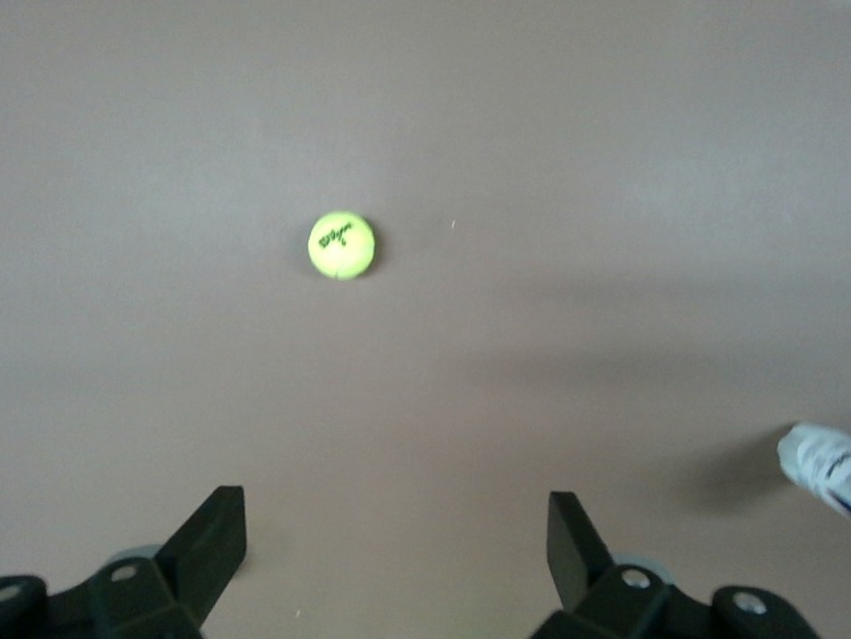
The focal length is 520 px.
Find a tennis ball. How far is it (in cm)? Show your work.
Position in the image: (341, 245)
Opposite edges: (341, 212), (341, 278)
Apparent size = 278 - 212 = 66 px
True size ≈ 6.9 cm
Distance = focal length * true size / apparent size = 520 * 6.9 / 66 = 54.4 cm
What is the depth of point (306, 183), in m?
0.572
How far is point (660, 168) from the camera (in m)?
0.568
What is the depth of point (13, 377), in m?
0.611
